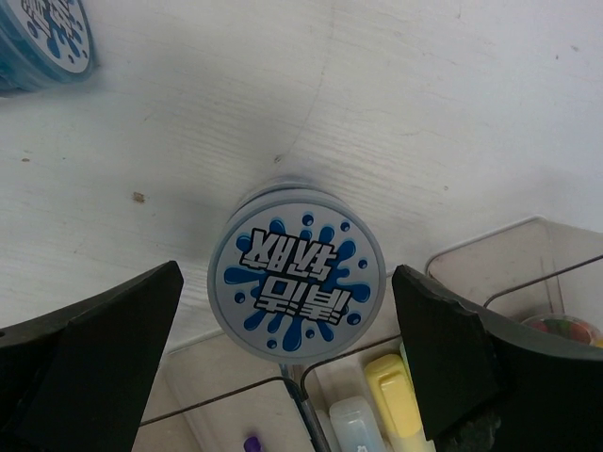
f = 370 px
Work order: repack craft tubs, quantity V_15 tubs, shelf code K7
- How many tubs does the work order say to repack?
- The work order says to repack V_15 tubs.
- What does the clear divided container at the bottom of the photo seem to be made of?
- It seems to be made of clear plastic.
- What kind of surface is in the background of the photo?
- A worn white surface
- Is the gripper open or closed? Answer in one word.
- Open
- Estimate the distance between the camera and pixel (497,243).
- Depth: 20.8 cm.
